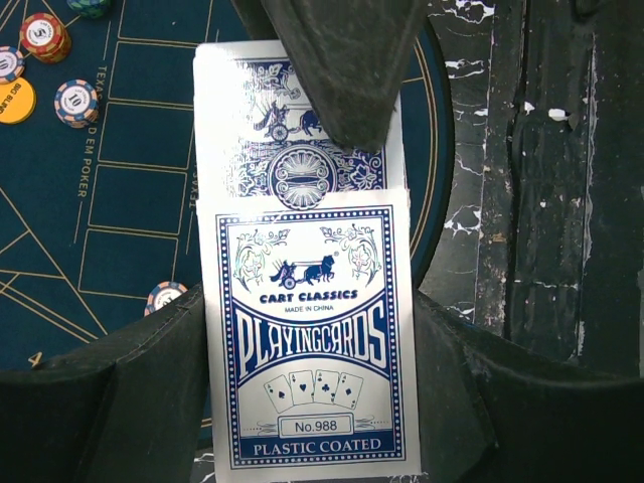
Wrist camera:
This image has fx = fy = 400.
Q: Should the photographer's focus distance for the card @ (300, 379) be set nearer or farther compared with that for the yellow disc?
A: nearer
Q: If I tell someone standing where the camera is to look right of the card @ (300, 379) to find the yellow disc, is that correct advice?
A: no
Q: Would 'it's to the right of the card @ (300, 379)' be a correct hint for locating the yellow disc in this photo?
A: no
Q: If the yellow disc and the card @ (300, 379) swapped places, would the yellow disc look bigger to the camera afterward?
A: yes
